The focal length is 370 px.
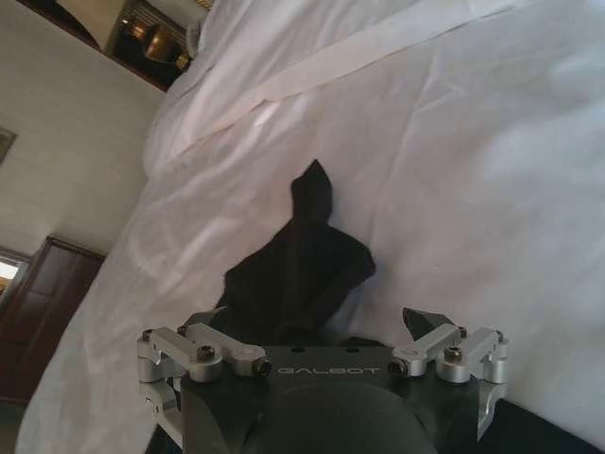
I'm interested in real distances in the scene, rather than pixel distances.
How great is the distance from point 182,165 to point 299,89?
0.656 m

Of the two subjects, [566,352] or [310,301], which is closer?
[566,352]

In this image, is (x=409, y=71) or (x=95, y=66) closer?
(x=409, y=71)

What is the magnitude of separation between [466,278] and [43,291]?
3085mm

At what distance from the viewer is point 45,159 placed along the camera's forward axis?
296.2 centimetres

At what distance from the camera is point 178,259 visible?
635 mm

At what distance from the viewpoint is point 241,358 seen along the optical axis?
0.126 meters

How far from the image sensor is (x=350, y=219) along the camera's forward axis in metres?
0.317

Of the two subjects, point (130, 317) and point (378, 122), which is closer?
point (378, 122)

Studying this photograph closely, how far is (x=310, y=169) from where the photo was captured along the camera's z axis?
389 millimetres

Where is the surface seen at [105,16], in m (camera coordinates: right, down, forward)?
(-1.024, -1.129, 1.942)

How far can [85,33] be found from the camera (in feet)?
9.771

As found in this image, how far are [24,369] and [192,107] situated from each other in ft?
8.982

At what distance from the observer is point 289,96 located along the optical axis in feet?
1.787

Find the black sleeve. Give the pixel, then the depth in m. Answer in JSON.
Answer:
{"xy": [302, 260], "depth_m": 0.310}

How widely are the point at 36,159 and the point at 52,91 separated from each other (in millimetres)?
568

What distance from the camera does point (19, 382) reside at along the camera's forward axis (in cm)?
256.5

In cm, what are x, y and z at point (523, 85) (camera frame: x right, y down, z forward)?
(15.3, -9.8, 25.0)
